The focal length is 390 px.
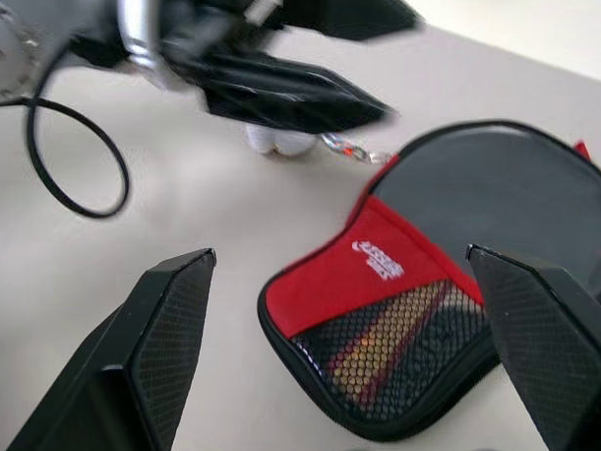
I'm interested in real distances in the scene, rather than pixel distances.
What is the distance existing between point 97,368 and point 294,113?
0.380ft

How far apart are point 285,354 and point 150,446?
15.3cm

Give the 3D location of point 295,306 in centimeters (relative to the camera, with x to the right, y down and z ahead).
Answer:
(-0.3, 4.7, 22.5)

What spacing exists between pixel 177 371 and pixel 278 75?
11.5 centimetres

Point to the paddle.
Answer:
(398, 337)

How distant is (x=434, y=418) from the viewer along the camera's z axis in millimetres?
189

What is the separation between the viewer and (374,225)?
0.250 metres

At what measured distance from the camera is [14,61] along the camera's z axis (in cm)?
18.9

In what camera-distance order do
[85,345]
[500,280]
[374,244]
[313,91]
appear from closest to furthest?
[85,345], [500,280], [313,91], [374,244]

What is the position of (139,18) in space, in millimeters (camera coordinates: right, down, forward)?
(-65, -84, 155)

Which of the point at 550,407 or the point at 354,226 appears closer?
the point at 550,407

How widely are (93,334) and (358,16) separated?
0.166m

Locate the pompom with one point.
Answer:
(279, 140)

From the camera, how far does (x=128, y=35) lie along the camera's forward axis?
161 millimetres

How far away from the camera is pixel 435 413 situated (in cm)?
18.8

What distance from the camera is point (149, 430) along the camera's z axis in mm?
65

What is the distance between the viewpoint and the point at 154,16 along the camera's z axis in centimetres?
15.8

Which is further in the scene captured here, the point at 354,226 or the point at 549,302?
the point at 354,226

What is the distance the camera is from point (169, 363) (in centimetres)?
7.3
